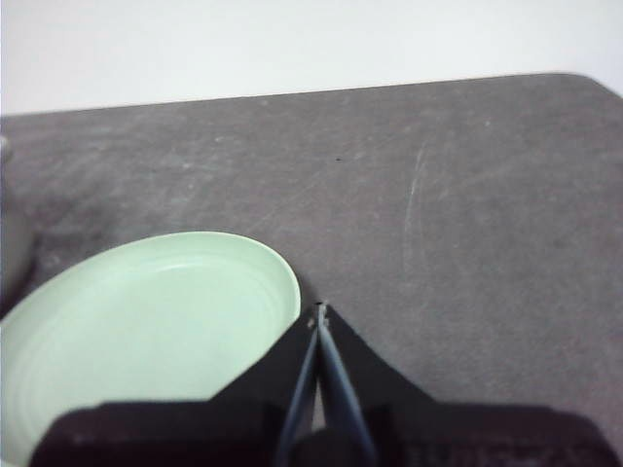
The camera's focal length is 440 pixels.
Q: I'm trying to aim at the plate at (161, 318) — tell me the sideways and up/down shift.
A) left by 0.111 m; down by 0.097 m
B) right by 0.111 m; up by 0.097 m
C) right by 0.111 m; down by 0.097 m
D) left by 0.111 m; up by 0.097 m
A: A)
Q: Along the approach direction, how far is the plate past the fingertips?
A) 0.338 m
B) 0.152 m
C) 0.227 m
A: B)
